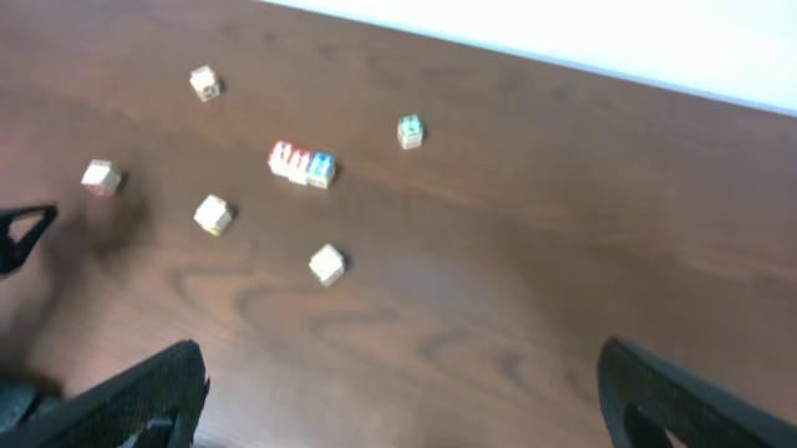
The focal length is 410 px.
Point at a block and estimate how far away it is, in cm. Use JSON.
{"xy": [328, 266], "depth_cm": 50.1}
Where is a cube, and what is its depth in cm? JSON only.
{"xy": [214, 212], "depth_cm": 53.3}
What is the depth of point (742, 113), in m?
0.68
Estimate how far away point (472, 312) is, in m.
0.51
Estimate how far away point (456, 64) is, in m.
0.72
